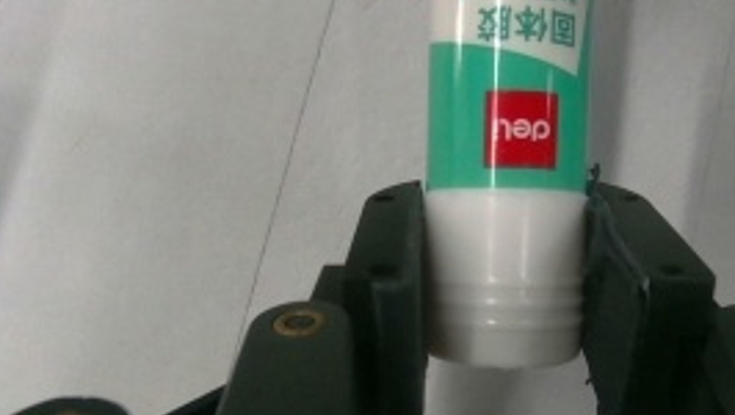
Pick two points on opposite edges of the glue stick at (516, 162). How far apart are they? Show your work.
Physical span ≈ 2.1 cm
Edges: (430, 160), (584, 164)
Span in pixels = sqrt((584 - 430)^2 + (164 - 160)^2) = 154 px
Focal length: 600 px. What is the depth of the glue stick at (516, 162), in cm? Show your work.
Depth = focal length * physical span / span in pixels = 600 * 2.1 / 154 = 8.2 cm
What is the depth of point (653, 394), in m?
0.077
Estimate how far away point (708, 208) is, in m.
0.129
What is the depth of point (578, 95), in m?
0.081
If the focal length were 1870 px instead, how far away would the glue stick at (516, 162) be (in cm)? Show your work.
Depth = focal length * physical span / span in pixels = 1870 * 2.1 / 154 = 25.5 cm
